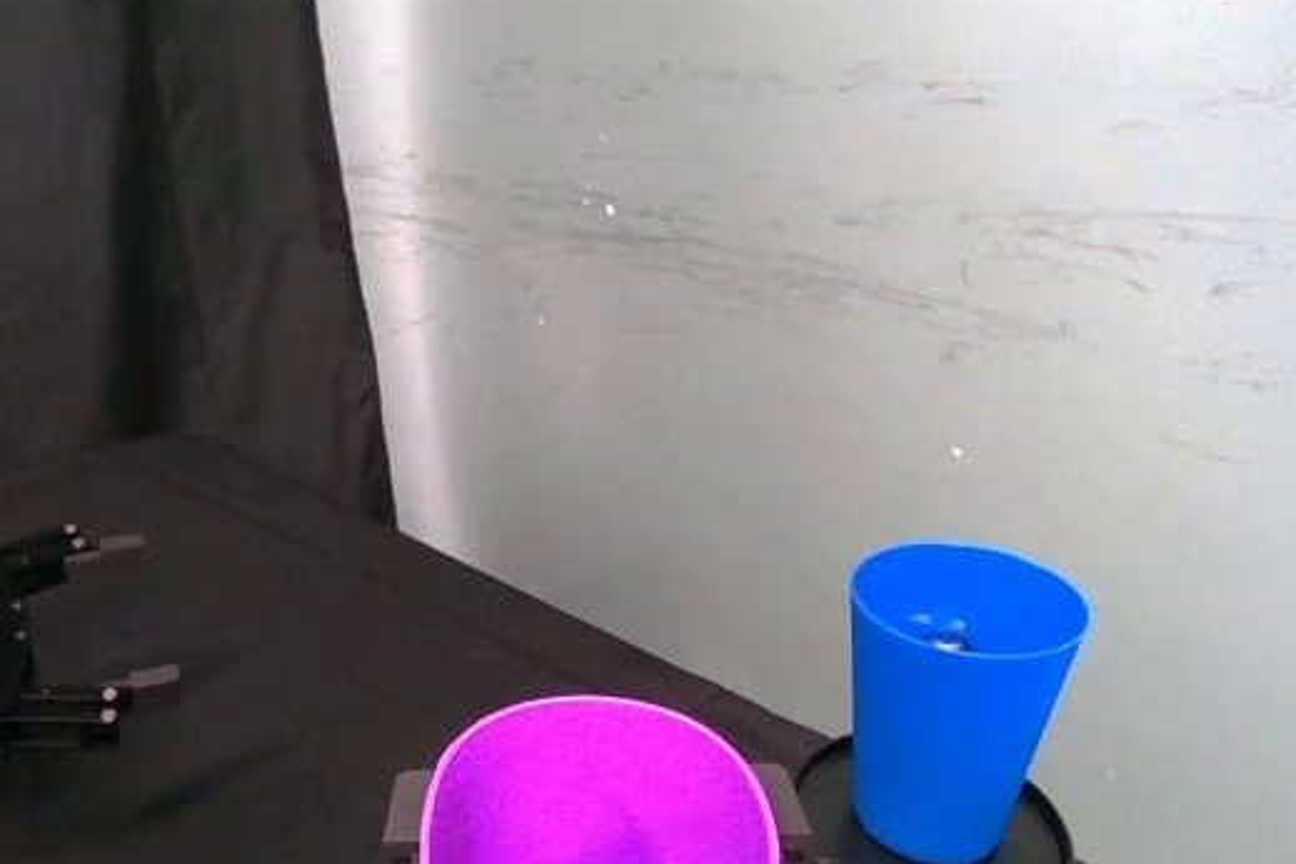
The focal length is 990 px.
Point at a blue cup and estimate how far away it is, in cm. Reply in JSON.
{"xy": [937, 707], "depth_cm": 26.4}
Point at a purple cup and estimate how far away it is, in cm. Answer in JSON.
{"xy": [600, 845], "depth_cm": 17.1}
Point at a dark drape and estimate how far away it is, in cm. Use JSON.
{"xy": [33, 211], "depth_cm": 78.4}
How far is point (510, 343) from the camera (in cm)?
98.8
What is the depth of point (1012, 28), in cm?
58.9
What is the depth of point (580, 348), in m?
0.925
